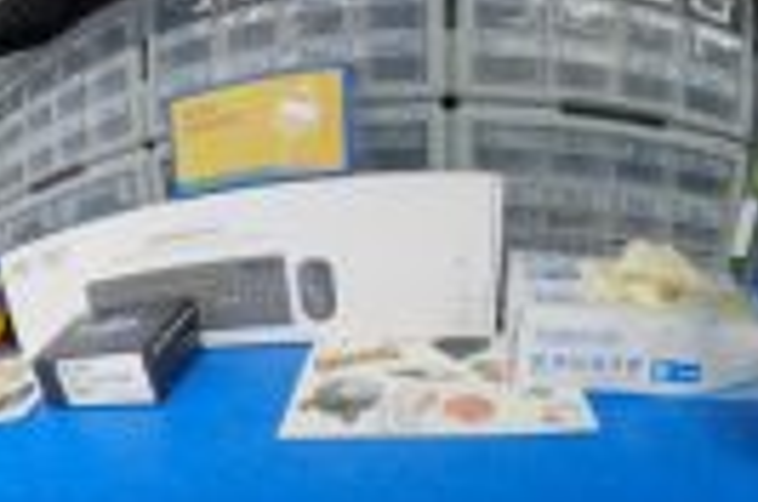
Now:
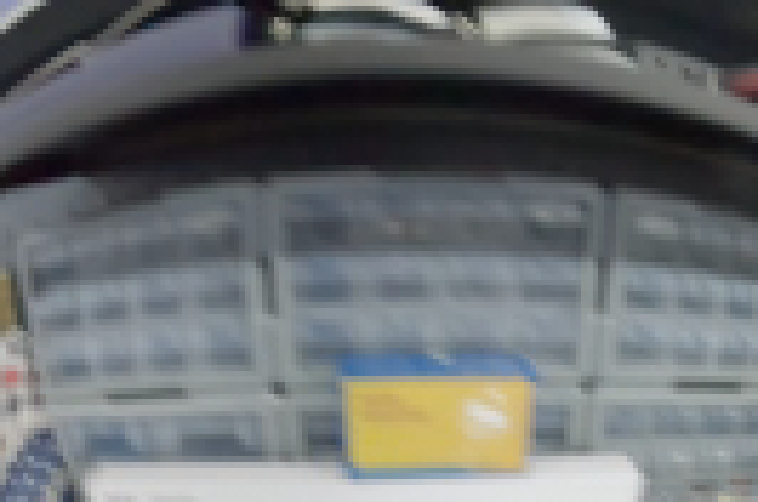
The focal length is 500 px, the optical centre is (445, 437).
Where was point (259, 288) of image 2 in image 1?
[138, 64]
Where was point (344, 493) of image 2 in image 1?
[178, 215]
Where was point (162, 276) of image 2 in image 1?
[73, 79]
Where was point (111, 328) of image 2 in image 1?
[37, 133]
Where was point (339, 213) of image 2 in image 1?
out of view
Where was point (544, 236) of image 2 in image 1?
out of view
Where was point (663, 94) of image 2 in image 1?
out of view
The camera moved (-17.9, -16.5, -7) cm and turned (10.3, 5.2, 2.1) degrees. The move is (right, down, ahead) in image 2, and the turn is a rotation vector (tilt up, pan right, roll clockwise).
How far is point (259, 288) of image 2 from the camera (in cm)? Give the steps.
Same point in image 1: (138, 64)
Lens distortion: too large to triangulate
Depth: about 39.7 cm
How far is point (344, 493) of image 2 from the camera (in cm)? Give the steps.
Same point in image 1: (178, 215)
Lens distortion: too large to triangulate
Depth: about 42.0 cm
